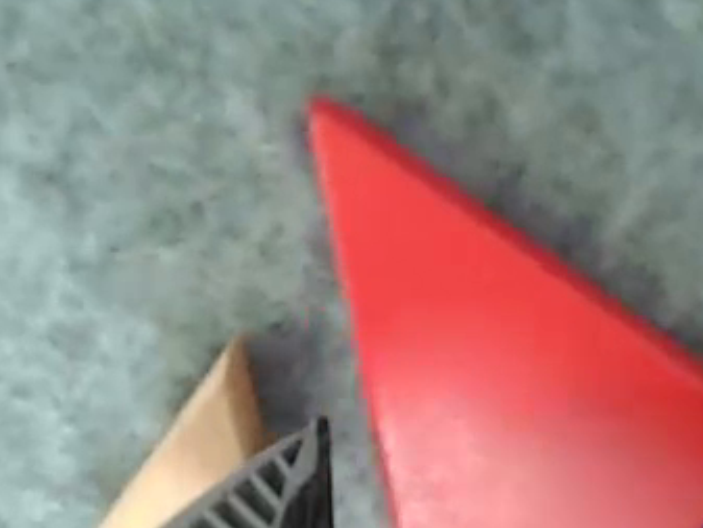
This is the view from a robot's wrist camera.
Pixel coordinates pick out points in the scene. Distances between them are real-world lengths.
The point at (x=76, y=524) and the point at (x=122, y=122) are 58 mm apart.
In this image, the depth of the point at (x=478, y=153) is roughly 113 mm.
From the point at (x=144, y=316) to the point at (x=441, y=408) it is 40 mm.
